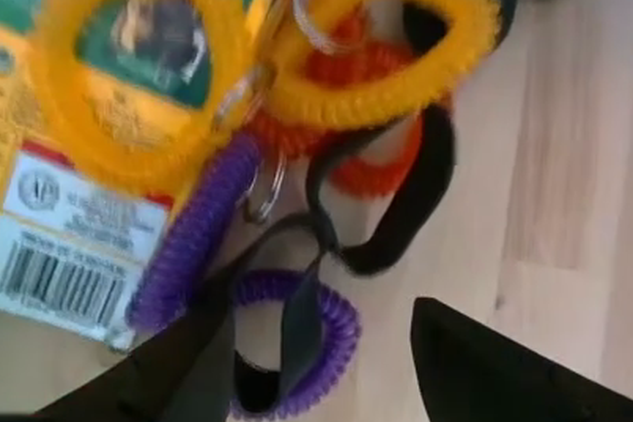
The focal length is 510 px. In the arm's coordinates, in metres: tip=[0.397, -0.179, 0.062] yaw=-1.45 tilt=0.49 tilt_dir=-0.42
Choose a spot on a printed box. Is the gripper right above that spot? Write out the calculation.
Printed box: at (2, 175)
Where the gripper would land: (274, 305)
Error right in the picture ≈ -0.069 m
Error up in the picture ≈ 0.032 m
Picture right, in the arm's axes = (cos(yaw), sin(yaw)) = (cos(-1.45), sin(-1.45)) = (0.121, -0.993)
Picture up, in the arm's axes = (-sin(yaw), cos(yaw)) = (0.993, 0.121)
Move = error right × picture right + error up × picture up = -0.069 × (0.121, -0.993) + 0.032 × (0.993, 0.121) = (0.023, 0.072) m
Target = tip + move = (0.397, -0.179) + (0.023, 0.072) = (0.420, -0.107) m
Length of the move = √(0.023² + 0.072²) = 0.076 m
Lined up (within 0.02 m)? 0.076 ≥ 0.02, so no
